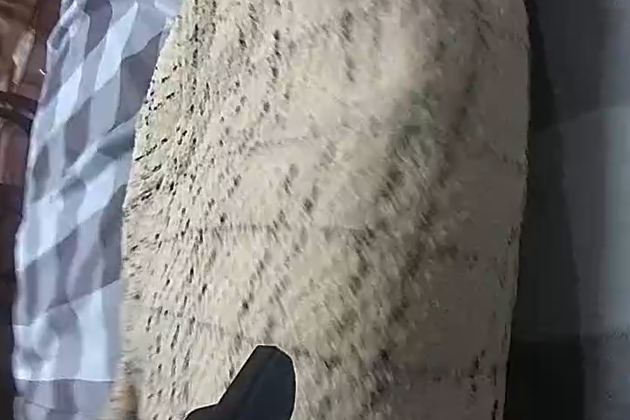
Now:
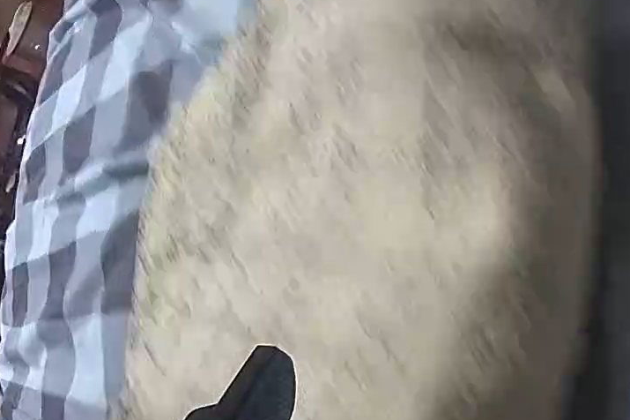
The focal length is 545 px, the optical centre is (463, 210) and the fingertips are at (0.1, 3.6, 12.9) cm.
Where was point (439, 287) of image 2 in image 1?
[357, 137]
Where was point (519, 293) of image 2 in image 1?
[439, 133]
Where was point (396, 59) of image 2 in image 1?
out of view
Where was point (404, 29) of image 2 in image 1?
out of view
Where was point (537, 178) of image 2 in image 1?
[455, 31]
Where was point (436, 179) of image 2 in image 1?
[354, 44]
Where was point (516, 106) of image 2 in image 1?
out of view
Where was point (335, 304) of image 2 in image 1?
[267, 184]
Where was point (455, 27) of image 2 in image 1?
out of view
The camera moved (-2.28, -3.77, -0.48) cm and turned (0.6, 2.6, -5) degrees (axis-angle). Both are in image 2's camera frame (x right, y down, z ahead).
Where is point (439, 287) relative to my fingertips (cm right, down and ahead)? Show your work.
In image 1: (357, 137)
Lens distortion: small
Without the rotation = (357, 137) rotated by (-0.6, -2.6, 5) degrees = (338, 132)
Shift in y = 132 - 287 = -155 px
Pixels from centre = 132 - 210 = -78 px
Depth = (focal length * move down - pixels from centre * move ahead) / shift = (545 * (-3.77) - (-78) * (-0.48)) / (-155) = (-2054.65 - 37.44) / (-155) = -2092.09 / (-155) = 13.5 cm
Right of the camera = (x - centre x) * depth / focal length = (439 - 463) * 13.5 / 545 = -0.6 cm
Down from the camera = (y - centre y) * depth / focal length = (287 - 210) * 13.5 / 545 = 1.9 cm
Offset = (right, down, depth) - fingertips = (-0.6, 1.9, 13.5) - (0.1, 3.6, 12.9) = (-0.7, -1.7, 0.6) cm
Between the fingers? maybe
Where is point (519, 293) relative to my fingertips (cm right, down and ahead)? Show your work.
In image 1: (439, 133)
Lens distortion: small
Without the rotation = (439, 133) rotated by (-0.6, -2.6, 5) degrees = (421, 136)
Shift in y = 136 - 293 = -157 px
Pixels from centre = 136 - 210 = -74 px
Depth = (focal length * move down - pixels from centre * move ahead) / shift = (545 * (-3.77) - (-74) * (-0.48)) / (-157) = (-2054.65 - 35.52) / (-157) = -2090.17 / (-157) = 13.3 cm
Right of the camera = (x - centre x) * depth / focal length = (519 - 463) * 13.3 / 545 = 1.4 cm
Down from the camera = (y - centre y) * depth / focal length = (293 - 210) * 13.3 / 545 = 2.0 cm
Offset = (right, down, depth) - fingertips = (1.4, 2.0, 13.3) - (0.1, 3.6, 12.9) = (1.3, -1.6, 0.4) cm
Between the fingers? maybe
